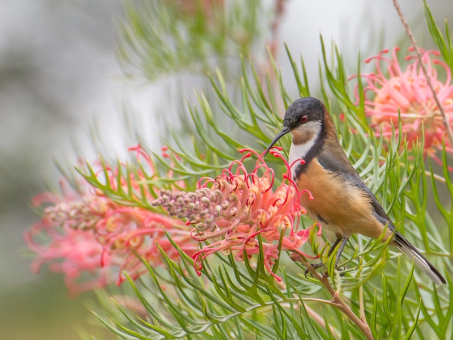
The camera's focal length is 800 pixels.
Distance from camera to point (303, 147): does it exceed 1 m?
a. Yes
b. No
b.
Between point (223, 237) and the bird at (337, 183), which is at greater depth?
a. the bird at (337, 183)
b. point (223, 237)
a.
